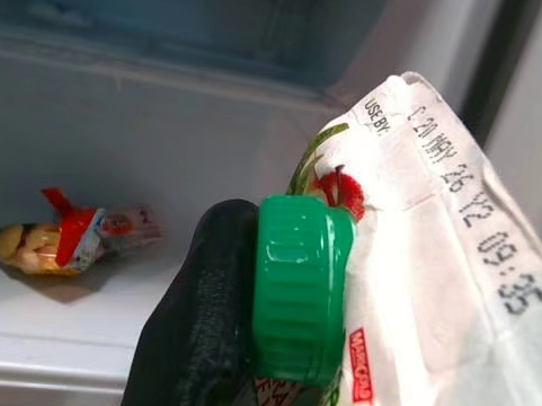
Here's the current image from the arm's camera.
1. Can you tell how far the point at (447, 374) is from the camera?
7.0 cm from the camera.
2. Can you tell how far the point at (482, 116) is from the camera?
22.0 cm from the camera.
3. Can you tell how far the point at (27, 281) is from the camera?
35.9 cm from the camera.
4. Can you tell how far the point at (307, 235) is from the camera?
6.8 cm from the camera.
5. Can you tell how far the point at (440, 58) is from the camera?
24.9 cm from the camera.
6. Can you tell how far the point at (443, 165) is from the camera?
7.0 cm from the camera.
